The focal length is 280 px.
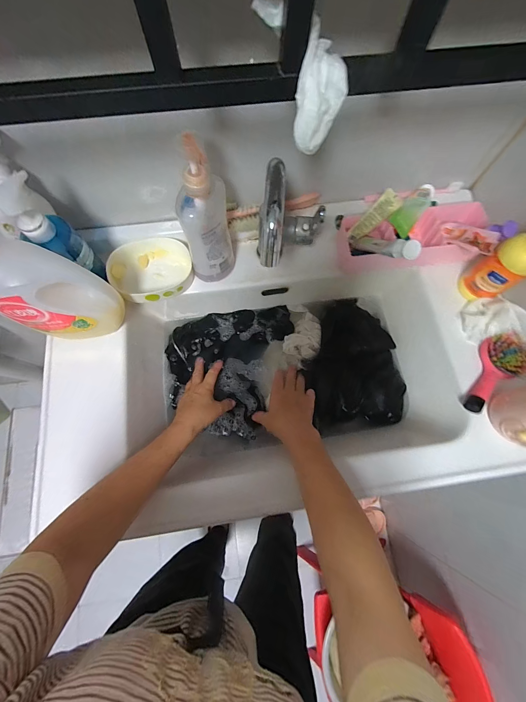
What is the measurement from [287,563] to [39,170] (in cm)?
82.8

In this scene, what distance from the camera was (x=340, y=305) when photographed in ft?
1.975

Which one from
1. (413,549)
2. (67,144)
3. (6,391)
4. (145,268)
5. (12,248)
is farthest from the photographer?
(6,391)

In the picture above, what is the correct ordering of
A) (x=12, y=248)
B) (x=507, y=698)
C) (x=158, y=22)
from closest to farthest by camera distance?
1. (x=158, y=22)
2. (x=12, y=248)
3. (x=507, y=698)

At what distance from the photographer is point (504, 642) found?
0.722 m

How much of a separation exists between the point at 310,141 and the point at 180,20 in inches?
7.45

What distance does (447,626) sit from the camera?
2.270ft

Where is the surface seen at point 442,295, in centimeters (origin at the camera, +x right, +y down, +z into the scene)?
(31.8, -9.7, 50.3)

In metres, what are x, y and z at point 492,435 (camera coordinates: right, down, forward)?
(0.360, 0.132, 0.447)

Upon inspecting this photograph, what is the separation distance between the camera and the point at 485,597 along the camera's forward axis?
0.774 meters

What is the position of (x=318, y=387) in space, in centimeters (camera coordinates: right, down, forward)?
(10.4, 6.9, 53.2)

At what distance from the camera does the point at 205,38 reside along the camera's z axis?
30.1 centimetres

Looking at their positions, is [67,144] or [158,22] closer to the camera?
[158,22]

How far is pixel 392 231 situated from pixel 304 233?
159 mm

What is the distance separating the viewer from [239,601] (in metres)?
0.607

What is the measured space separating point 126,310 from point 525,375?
0.659m

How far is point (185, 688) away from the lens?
21.5cm

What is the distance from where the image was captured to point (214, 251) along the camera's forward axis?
0.443 metres

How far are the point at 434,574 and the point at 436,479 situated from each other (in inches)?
31.25

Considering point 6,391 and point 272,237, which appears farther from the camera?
point 6,391

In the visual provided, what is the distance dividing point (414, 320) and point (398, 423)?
0.201 meters

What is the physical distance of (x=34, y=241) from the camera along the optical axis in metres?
0.376

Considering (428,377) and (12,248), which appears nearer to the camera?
(12,248)
